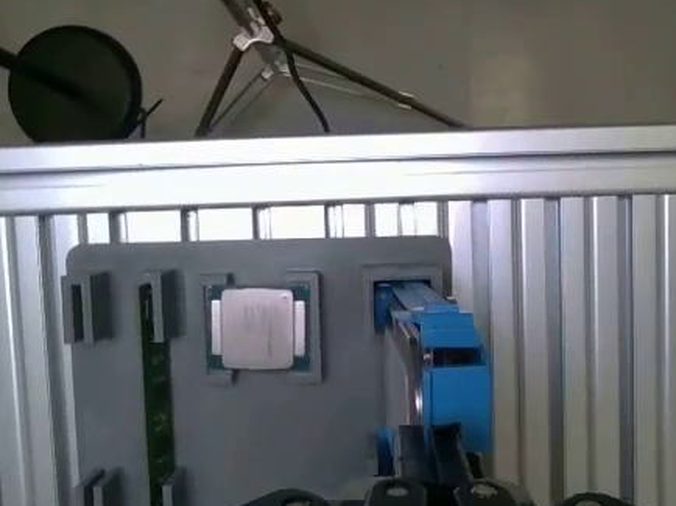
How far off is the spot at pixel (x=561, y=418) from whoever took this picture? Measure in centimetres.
About 33.6 cm

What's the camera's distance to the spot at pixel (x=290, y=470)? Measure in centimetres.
About 33.5 cm

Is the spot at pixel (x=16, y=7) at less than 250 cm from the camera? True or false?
True

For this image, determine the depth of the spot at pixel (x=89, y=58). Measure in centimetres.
About 108.0 cm

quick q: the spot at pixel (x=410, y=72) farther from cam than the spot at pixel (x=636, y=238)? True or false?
True

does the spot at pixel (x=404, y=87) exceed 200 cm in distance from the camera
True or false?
False

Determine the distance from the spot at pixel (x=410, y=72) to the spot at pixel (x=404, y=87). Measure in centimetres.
About 3.1 cm

